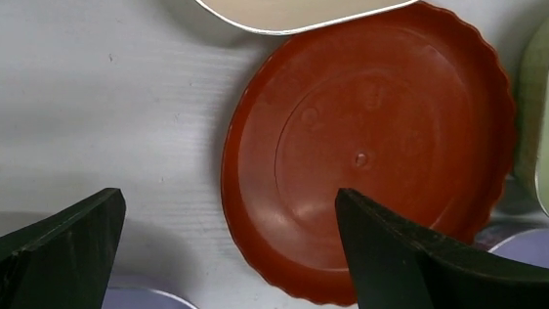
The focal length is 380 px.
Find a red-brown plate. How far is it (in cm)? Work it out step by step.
Pixel: (389, 105)
Endpoints: (227, 220), (505, 75)
Size in the image = √((505 - 227)² + (220 - 75)²) = 314 px
Physical size ≈ 17.2 cm
Distance = focal length · physical size / size in the image = 380 · 17.2 / 314 = 20.8 cm
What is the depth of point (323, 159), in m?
0.21
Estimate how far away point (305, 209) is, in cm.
22.2
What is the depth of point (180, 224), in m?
0.21
